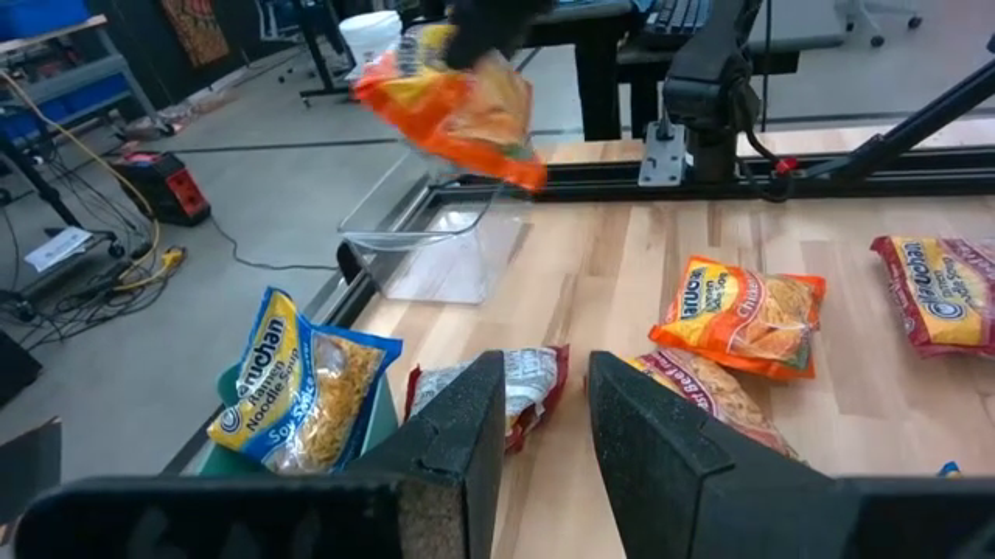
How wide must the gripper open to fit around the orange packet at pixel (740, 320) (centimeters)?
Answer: Around 11 centimeters, I'd say.
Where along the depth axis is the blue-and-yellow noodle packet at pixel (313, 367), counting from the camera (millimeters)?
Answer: Roughly 370 millimeters from the viewpoint.
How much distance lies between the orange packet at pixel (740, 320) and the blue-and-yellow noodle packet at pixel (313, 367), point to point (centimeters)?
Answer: Approximately 33 centimeters.
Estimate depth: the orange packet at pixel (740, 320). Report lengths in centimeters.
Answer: I'd say 40 centimeters.
